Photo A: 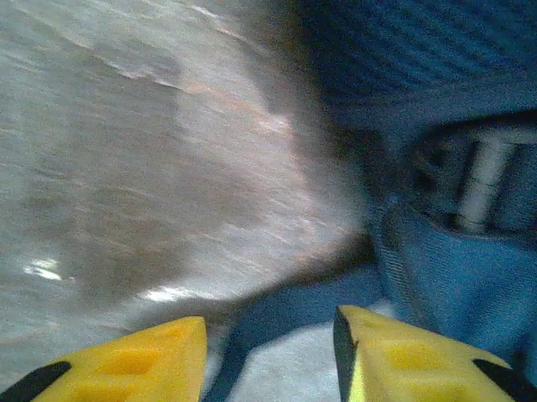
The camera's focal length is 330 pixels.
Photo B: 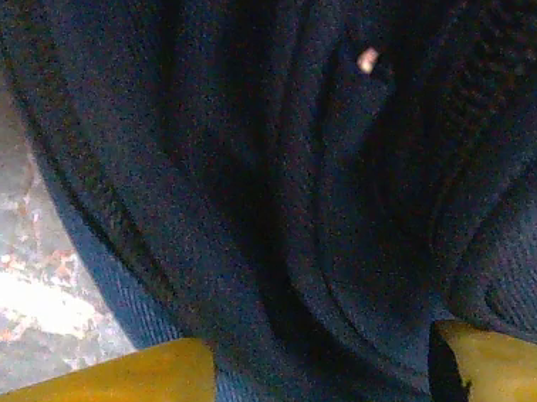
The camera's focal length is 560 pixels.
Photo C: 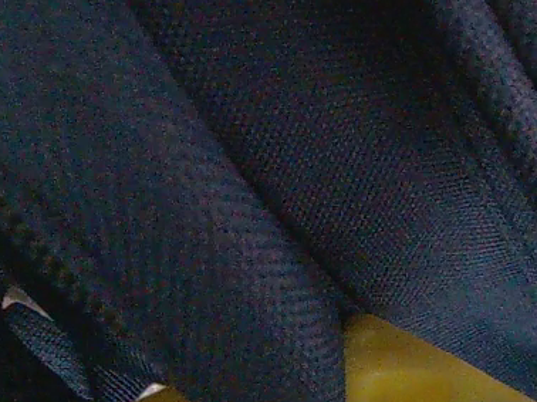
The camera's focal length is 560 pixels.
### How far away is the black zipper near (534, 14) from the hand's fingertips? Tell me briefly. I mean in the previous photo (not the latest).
Looks like 2.5 in.

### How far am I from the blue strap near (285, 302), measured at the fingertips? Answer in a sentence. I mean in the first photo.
It measures 1.3 in.

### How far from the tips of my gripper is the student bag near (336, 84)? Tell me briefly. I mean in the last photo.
About 1.8 in.

